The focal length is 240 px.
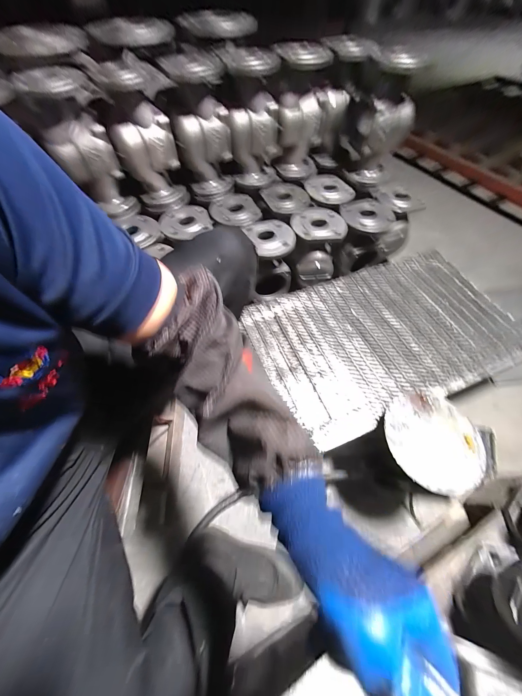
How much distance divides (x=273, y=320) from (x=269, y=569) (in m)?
0.53

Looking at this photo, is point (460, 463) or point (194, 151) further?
point (194, 151)

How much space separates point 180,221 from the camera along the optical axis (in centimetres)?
72.3

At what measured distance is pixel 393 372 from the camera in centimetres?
55.8

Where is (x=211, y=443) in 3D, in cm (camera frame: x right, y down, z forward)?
(-4.6, 8.9, 22.7)

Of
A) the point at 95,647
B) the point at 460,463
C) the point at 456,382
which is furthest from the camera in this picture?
the point at 456,382

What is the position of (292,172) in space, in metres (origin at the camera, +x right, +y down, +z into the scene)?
(0.106, -0.597, 0.833)

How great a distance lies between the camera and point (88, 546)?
0.929 ft

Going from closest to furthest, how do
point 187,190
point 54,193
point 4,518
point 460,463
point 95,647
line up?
point 54,193, point 4,518, point 95,647, point 460,463, point 187,190

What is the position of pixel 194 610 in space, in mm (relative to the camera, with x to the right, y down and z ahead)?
(-94, 372, 347)

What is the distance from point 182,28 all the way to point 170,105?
0.596 ft

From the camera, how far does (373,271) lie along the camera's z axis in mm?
713

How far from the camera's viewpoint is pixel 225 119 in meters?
0.66

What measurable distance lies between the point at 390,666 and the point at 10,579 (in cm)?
33.7

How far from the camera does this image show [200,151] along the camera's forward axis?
0.71 metres

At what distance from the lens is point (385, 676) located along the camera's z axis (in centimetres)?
12.6

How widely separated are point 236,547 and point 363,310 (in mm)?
630

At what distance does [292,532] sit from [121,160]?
87.7 centimetres

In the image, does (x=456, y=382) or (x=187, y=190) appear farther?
(x=187, y=190)

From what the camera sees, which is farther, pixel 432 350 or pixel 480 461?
pixel 432 350

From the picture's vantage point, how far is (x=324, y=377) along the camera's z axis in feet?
1.81

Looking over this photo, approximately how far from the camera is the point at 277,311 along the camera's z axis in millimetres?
647

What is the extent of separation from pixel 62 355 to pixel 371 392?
0.53m
